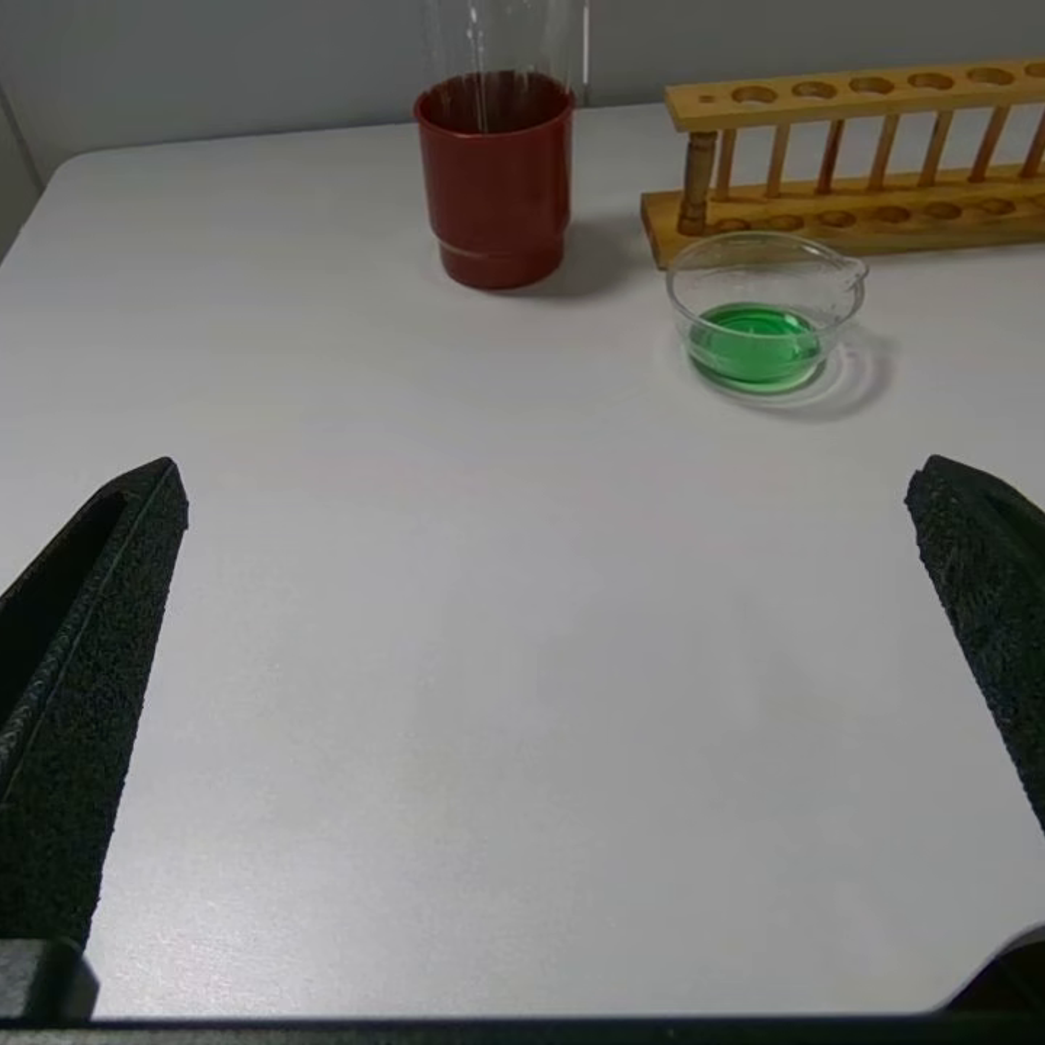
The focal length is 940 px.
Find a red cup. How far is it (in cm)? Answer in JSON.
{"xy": [470, 171], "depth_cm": 46.2}
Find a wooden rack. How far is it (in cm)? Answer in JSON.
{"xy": [1026, 201], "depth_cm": 50.1}
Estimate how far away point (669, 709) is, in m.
0.322
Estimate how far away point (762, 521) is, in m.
0.379
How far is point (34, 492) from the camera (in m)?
0.423
